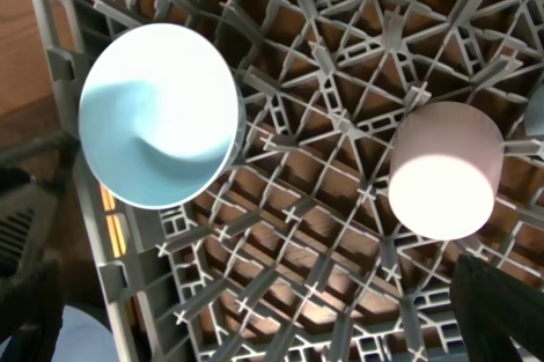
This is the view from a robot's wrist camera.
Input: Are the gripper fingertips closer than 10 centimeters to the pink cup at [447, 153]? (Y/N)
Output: N.
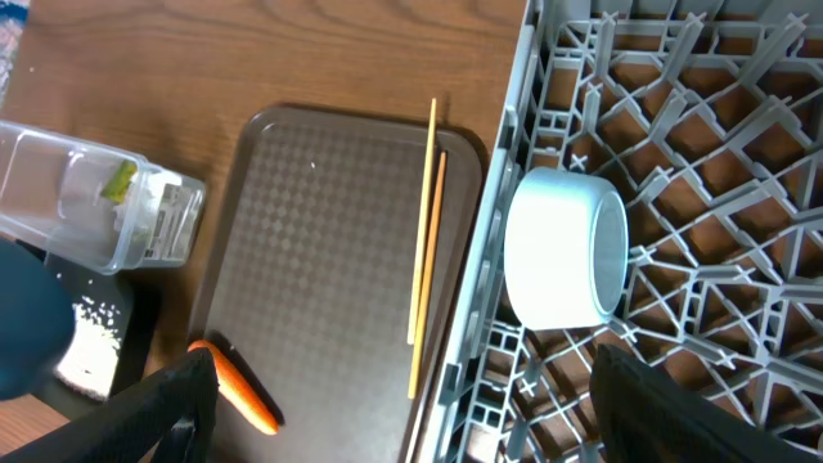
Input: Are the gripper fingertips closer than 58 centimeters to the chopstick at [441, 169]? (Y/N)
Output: Y.
